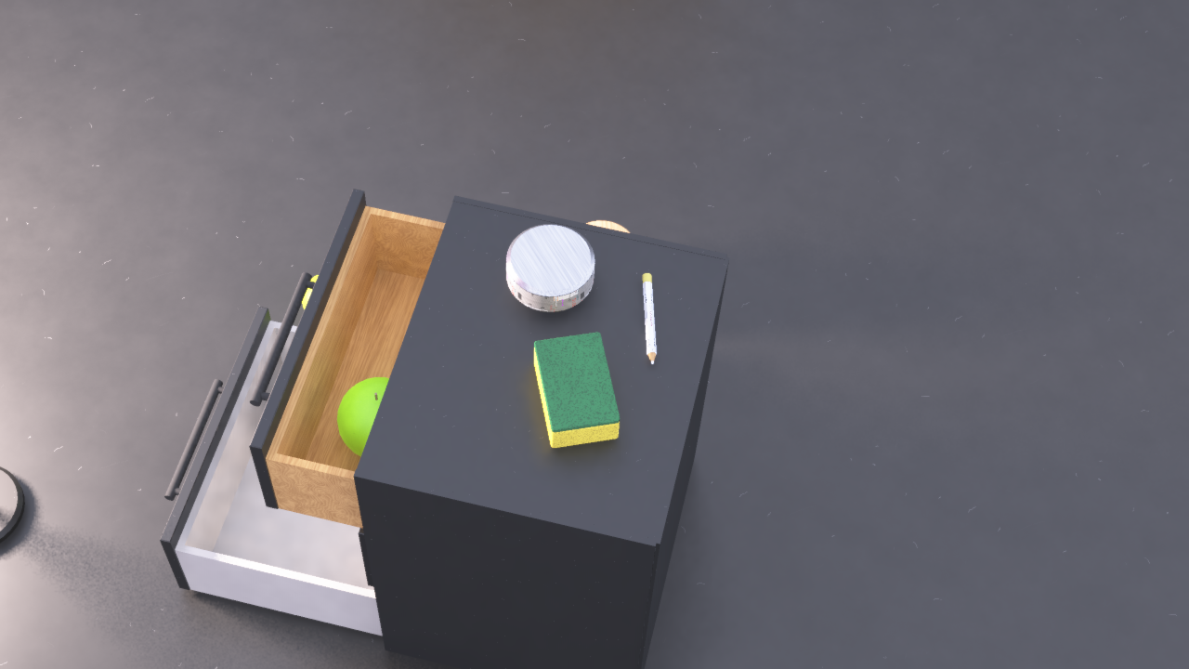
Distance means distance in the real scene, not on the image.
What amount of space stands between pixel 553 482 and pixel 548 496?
15mm

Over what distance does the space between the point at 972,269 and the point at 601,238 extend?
691 mm

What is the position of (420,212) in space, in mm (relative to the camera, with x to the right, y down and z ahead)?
(-226, -158, 2197)

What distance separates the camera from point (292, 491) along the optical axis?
1.616m

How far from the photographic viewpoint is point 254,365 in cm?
193.6

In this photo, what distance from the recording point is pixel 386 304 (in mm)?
1785

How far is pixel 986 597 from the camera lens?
192.9 centimetres

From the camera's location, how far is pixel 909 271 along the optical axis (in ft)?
7.127

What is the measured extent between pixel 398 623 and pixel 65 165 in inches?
32.74

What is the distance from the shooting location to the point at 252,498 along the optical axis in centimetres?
195.4

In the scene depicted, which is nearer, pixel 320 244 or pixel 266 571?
pixel 266 571

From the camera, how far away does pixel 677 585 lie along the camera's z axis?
6.313ft

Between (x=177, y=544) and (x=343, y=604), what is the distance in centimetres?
18.8

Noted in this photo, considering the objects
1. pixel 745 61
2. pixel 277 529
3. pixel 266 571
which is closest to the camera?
pixel 266 571

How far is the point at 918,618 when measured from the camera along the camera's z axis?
75.30 inches

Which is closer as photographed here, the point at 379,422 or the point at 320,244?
the point at 379,422

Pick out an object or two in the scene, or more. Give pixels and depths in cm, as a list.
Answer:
- sponge [576, 389]: 154.2 cm
- pencil [649, 317]: 162.0 cm

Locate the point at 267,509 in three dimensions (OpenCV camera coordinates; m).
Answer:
(-0.377, 0.201, 1.947)
